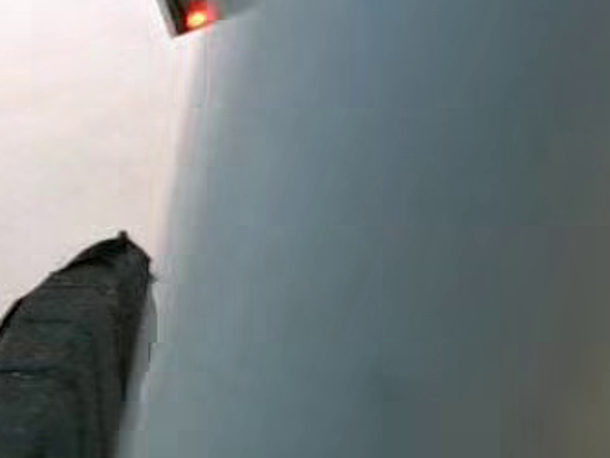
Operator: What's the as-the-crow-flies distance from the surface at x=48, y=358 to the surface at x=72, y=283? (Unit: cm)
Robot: 1.9
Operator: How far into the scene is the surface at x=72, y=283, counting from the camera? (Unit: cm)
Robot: 8.8
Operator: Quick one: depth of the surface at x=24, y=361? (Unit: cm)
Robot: 7.1
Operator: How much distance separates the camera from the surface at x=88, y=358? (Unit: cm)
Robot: 7.3
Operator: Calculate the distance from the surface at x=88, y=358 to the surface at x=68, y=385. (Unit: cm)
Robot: 0.5
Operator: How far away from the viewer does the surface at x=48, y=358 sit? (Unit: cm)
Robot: 7.1
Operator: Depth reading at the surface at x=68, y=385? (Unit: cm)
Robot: 6.8
